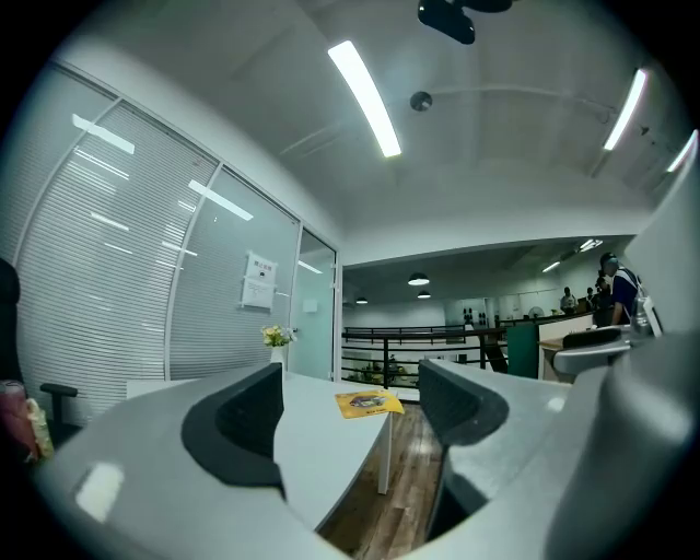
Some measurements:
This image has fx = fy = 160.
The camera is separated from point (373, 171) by 2332 mm.
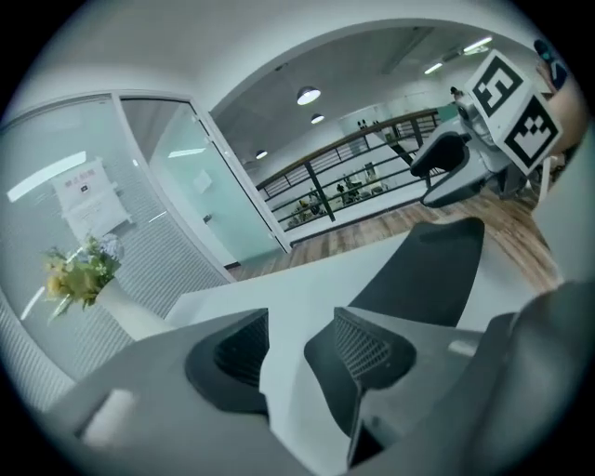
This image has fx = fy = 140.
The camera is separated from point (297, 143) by 4852 mm.
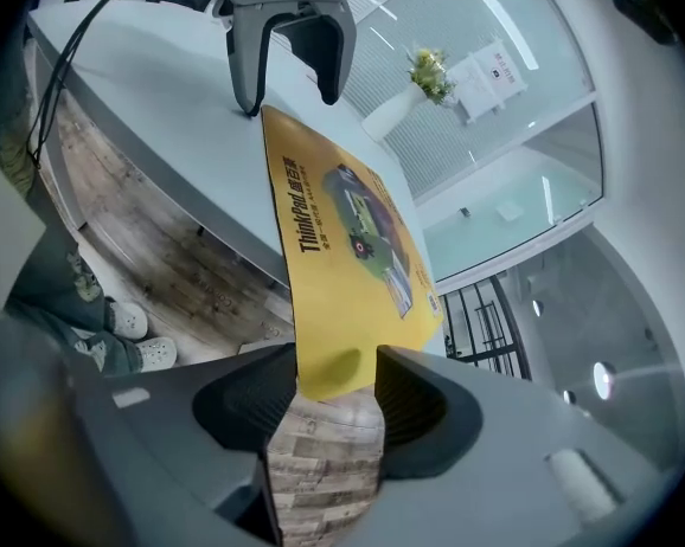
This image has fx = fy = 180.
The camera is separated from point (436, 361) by 69 mm.
